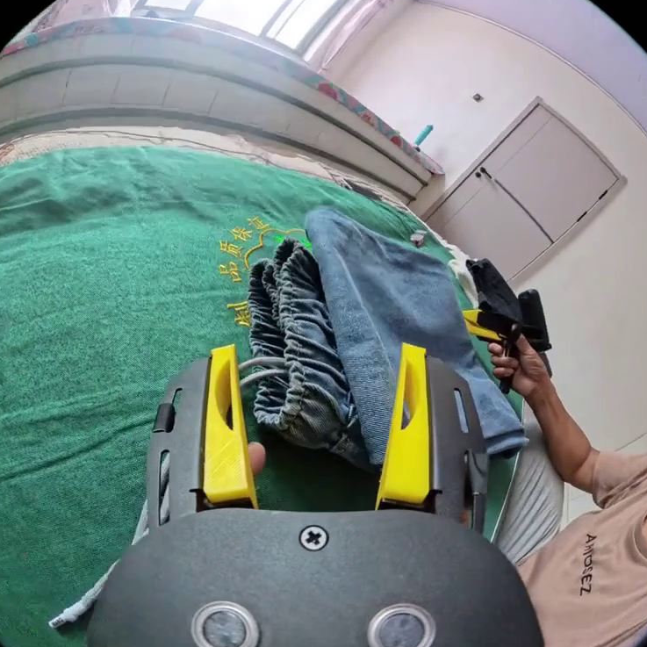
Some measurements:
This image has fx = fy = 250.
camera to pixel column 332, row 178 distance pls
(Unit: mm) 776
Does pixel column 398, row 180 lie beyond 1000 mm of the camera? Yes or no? Yes.
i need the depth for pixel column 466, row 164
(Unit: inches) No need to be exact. 87
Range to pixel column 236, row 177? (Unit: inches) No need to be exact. 15
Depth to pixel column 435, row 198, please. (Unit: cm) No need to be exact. 257
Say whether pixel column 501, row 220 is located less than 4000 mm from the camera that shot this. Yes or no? Yes.
